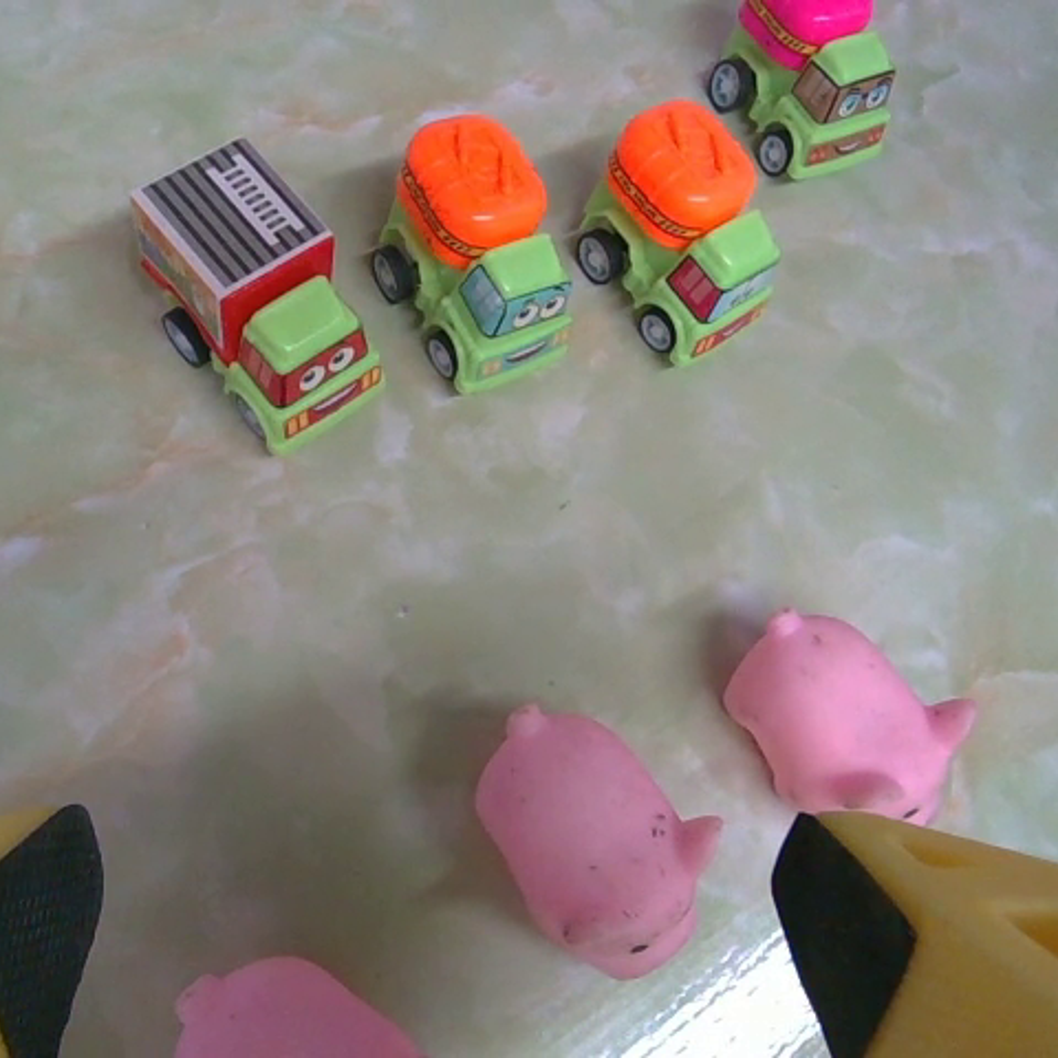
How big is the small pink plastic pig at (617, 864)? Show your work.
Actual span ≈ 4.3 cm
Edges: (491, 762), (693, 925)
Apparent span = √((693 − 491)² + (925 − 762)²) = 260 px
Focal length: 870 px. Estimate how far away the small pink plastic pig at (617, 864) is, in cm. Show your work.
Distance = focal length × actual span / apparent span = 870 × 4.3 / 260 = 14.4 cm
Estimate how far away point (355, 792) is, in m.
0.164
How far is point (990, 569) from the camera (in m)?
0.202
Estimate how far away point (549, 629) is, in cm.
18.0
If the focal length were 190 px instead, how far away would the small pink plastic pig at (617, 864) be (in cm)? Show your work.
Distance = focal length × actual span / apparent span = 190 × 4.3 / 260 = 3.1 cm
